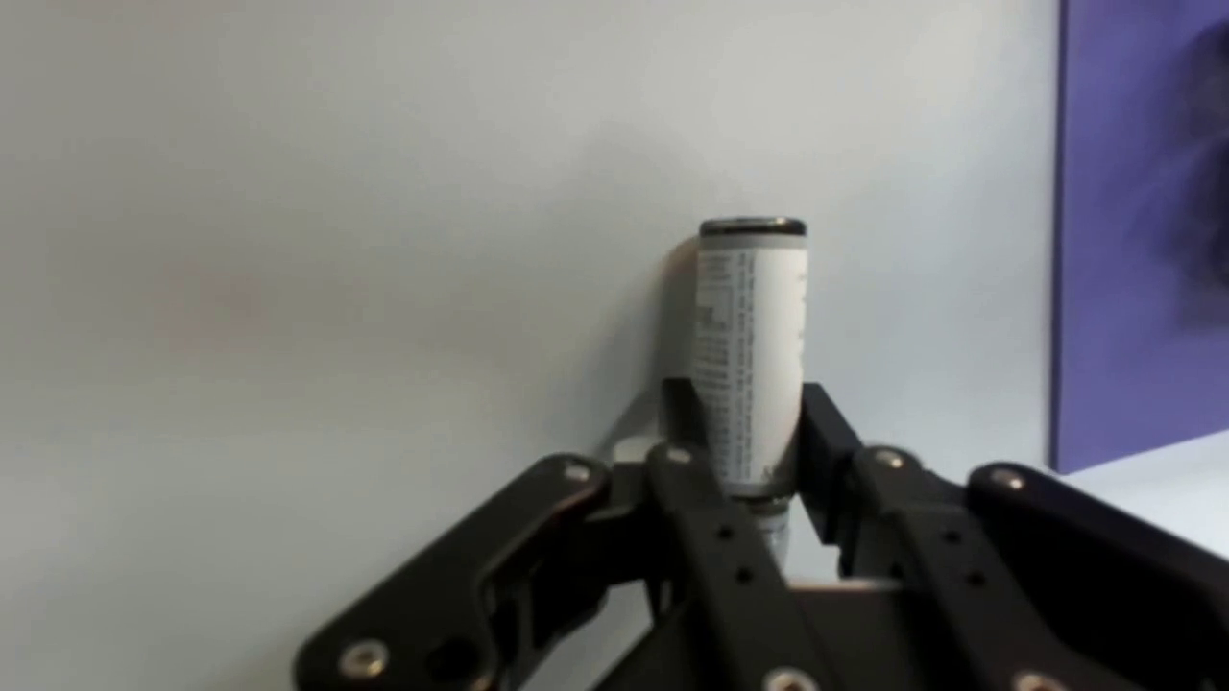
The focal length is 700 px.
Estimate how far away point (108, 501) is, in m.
0.160
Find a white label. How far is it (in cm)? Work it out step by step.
Pixel: (753, 279)
Opposite edges: (693, 368), (802, 373)
Span in the image = √((802 - 693)² + (373 - 368)²) = 109 px
True span ≈ 2.3 cm
Distance = focal length · true span / span in the image = 700 · 2.3 / 109 = 14.8 cm
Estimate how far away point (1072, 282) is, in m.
0.187
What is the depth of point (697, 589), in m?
0.087
